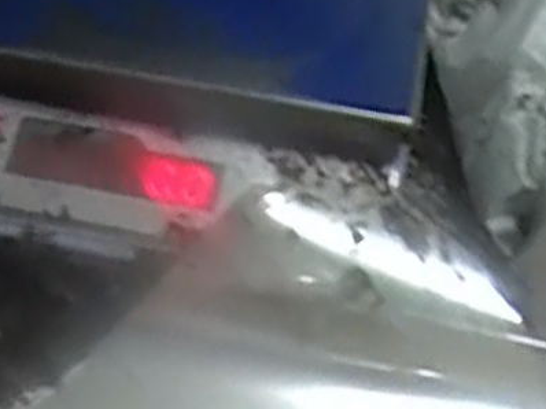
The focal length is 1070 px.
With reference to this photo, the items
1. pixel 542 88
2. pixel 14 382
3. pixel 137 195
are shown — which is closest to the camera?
pixel 14 382

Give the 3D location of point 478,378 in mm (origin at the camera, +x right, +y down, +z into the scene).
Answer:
(113, 96, 599)

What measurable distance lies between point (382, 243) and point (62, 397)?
0.198m

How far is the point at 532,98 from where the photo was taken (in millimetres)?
697

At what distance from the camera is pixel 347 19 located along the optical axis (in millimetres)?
679

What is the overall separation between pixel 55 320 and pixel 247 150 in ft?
0.503

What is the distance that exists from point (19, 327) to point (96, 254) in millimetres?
61

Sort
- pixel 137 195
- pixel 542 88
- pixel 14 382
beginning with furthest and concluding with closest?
pixel 542 88
pixel 137 195
pixel 14 382

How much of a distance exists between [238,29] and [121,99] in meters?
0.106

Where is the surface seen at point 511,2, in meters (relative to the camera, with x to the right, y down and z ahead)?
(0.163, -0.139, 0.752)

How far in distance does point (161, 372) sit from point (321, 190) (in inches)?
5.56

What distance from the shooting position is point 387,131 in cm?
63.5

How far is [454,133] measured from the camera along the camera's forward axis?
30.03 inches

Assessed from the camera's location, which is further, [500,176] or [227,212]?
[500,176]

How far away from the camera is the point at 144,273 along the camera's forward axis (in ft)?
1.996

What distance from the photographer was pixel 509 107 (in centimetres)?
69.9

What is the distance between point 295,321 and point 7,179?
194mm

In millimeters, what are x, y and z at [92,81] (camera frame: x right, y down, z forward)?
(-110, -75, 646)

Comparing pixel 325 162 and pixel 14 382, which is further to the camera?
pixel 325 162

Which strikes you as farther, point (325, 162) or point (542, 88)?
point (542, 88)

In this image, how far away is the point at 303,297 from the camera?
0.597 meters

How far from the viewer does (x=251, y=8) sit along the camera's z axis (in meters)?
0.716

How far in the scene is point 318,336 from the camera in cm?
59.4
